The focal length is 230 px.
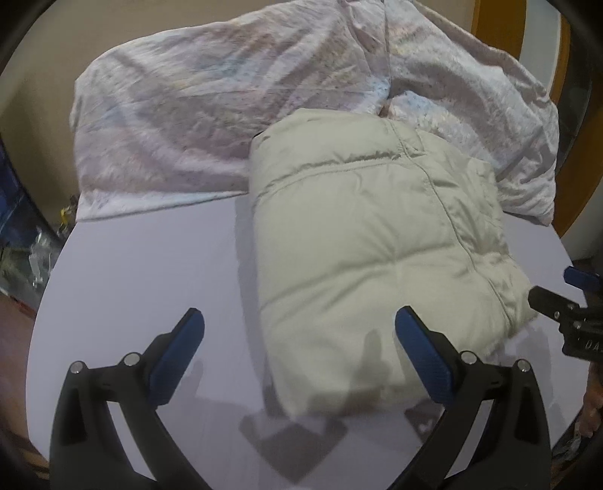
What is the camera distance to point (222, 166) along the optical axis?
0.30 meters

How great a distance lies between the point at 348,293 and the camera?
13.7 cm

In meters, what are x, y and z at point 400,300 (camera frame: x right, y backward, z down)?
(0.061, -0.129, 0.032)

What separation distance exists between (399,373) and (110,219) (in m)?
0.46

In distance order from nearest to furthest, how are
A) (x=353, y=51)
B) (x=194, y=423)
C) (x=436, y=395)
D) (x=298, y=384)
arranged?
(x=436, y=395), (x=298, y=384), (x=194, y=423), (x=353, y=51)

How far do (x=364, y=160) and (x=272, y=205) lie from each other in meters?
0.09

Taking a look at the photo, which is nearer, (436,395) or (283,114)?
(436,395)

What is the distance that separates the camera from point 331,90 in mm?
272

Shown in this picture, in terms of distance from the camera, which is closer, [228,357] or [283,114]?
[228,357]

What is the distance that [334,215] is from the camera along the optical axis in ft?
0.52

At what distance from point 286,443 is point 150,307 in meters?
0.21

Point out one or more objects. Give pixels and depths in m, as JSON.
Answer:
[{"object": "crumpled floral duvet", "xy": [226, 98], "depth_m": 0.247}, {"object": "lavender bed sheet", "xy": [143, 274], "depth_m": 0.248}, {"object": "folded cream padded jacket", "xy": [377, 264], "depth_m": 0.143}]

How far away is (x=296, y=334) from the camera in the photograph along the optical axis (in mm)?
139

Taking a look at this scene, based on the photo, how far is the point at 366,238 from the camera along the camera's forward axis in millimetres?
149

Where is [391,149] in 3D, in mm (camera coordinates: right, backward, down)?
(84, -190, -90)

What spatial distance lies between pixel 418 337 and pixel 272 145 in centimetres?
20.3

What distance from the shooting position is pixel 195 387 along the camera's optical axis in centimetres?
17.6

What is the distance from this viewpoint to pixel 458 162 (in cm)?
19.3
